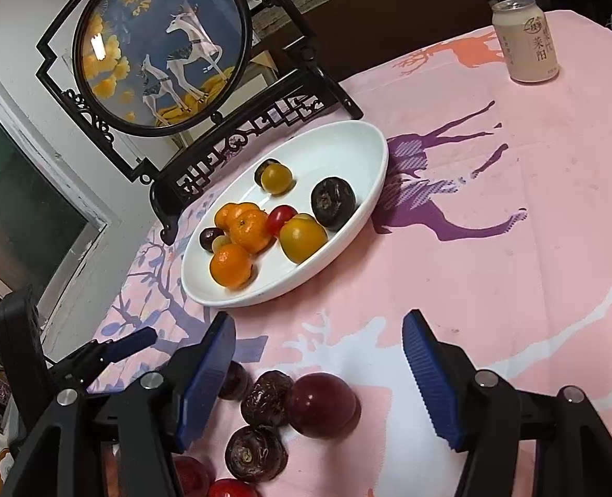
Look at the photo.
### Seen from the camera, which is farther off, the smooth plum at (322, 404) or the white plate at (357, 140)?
the white plate

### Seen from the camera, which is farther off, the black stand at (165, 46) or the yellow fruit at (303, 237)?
the black stand

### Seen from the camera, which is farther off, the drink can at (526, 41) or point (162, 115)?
point (162, 115)

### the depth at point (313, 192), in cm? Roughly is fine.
28cm

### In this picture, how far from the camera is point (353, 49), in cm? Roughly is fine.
97cm

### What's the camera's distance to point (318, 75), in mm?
423mm

